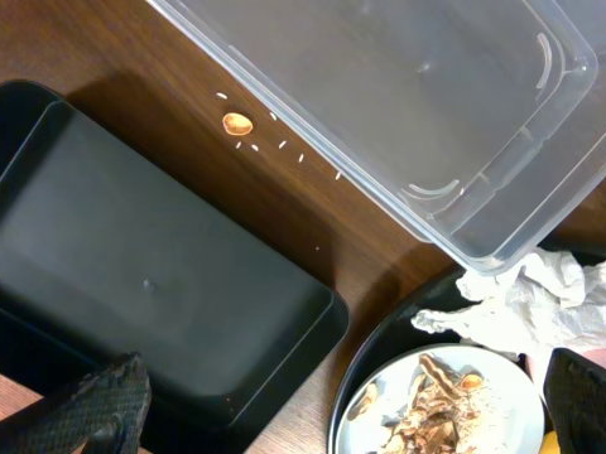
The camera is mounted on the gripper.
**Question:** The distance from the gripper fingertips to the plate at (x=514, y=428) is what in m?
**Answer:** approximately 0.34 m

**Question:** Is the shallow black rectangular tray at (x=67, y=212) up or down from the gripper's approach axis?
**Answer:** down

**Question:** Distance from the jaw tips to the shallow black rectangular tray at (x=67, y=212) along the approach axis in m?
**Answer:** approximately 0.20 m

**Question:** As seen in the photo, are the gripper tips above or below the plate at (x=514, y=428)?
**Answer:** above

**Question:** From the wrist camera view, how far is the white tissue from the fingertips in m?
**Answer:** approximately 0.27 m

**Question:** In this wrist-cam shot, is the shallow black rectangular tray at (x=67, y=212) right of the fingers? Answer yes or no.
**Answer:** no

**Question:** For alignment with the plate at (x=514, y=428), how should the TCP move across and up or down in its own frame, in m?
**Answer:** right 0.15 m / down 0.25 m

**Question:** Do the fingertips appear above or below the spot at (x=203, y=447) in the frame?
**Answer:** above

